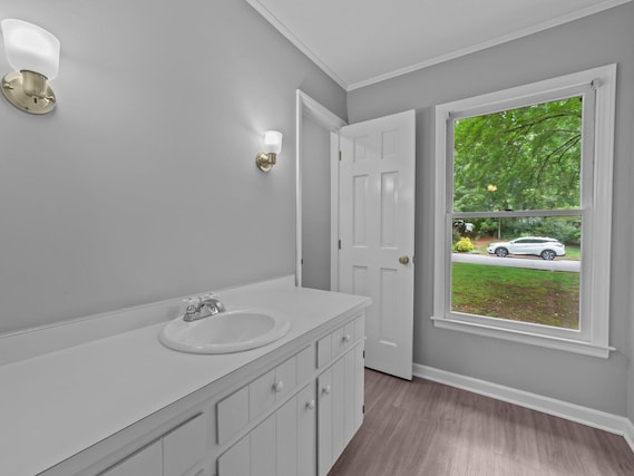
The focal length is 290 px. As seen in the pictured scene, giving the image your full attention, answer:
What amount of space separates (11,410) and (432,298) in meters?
2.37

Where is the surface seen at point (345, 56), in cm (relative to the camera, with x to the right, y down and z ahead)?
(22, -139, 220)

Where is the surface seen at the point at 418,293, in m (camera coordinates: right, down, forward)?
(0.83, 0.46, 2.40)

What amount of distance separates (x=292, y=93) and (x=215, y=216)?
1084 mm

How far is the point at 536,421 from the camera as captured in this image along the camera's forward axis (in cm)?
189

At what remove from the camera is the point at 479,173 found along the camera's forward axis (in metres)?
2.24

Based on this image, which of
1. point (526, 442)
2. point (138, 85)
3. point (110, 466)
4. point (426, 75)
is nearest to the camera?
point (110, 466)

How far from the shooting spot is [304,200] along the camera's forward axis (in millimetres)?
2777

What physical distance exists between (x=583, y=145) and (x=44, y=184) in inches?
109

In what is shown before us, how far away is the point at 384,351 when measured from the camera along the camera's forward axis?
2416 mm

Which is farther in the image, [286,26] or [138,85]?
[286,26]

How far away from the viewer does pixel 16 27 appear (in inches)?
29.1

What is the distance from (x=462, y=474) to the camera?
4.83ft

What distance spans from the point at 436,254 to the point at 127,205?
207 centimetres

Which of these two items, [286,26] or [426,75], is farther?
[426,75]

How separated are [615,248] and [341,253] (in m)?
1.75

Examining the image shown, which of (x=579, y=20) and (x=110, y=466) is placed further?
(x=579, y=20)

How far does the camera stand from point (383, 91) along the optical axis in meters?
2.51

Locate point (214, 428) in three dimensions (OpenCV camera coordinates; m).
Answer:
(-0.28, 0.51, 0.75)

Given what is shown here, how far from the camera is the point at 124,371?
2.45 feet

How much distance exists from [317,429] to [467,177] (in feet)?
6.64

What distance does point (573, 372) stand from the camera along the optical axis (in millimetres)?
1925

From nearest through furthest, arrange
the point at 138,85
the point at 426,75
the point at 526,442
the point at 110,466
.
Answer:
the point at 110,466, the point at 138,85, the point at 526,442, the point at 426,75
